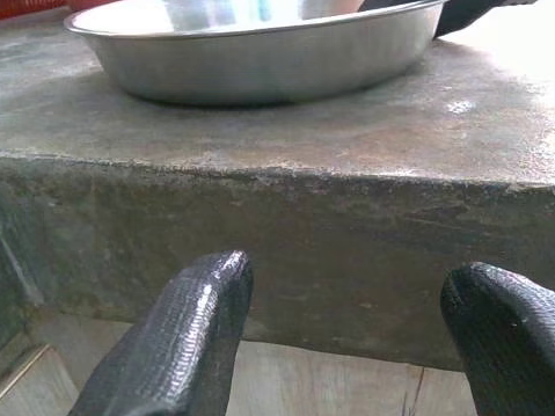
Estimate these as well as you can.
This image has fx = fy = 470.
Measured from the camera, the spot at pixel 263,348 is 21.4 cm away.
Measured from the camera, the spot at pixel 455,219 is 13.0 cm away.
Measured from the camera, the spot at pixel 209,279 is 8.3 cm away.
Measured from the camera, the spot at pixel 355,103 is 19.0 cm away.
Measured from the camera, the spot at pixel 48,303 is 21.1 cm away.
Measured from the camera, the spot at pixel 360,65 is 19.2 cm away.
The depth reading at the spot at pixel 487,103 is 17.8 cm.
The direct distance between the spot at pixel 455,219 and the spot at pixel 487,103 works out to 7.2 cm.
